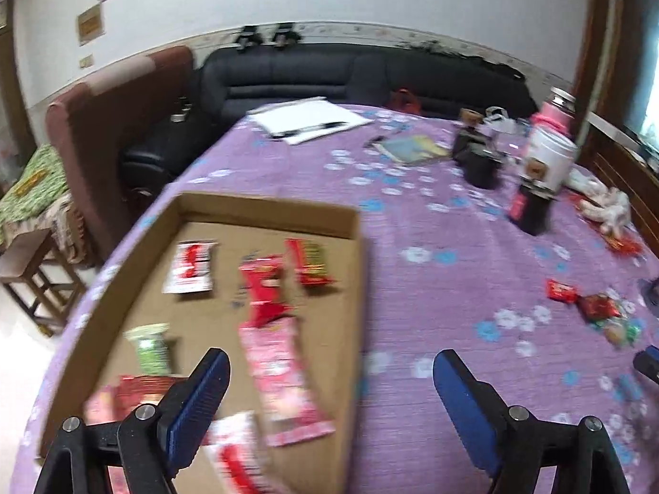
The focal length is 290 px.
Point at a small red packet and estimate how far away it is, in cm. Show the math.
Location: (307, 255)
Endpoints: (294, 266), (323, 256)
Apparent size = √((323 - 294)² + (266 - 256)²) = 31 px
Actual size ≈ 2.7 cm
Depth = focal length · actual size / apparent size = 290 · 2.7 / 31 = 25.3 cm
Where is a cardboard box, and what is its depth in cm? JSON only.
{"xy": [244, 225], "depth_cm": 30.4}
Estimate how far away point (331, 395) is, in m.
0.19
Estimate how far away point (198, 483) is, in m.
0.14
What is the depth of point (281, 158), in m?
0.42
